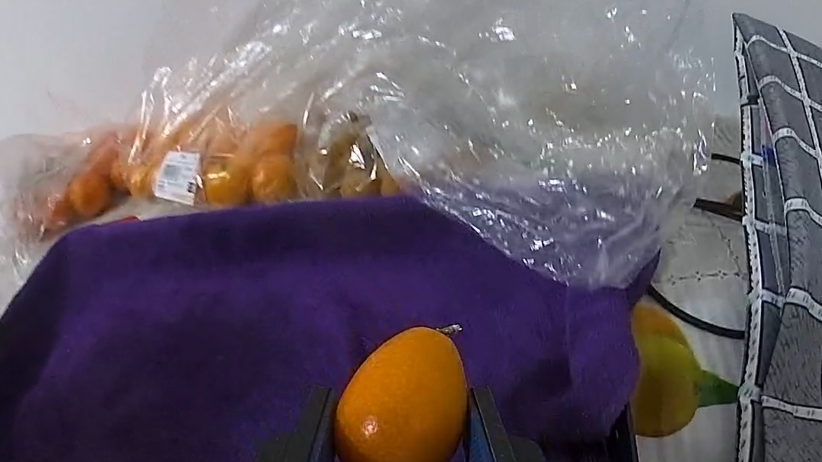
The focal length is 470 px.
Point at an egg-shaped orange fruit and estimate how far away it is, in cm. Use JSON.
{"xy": [401, 413], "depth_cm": 9.7}
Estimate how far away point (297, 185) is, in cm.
29.2
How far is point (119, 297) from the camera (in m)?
0.253
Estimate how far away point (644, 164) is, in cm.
16.9
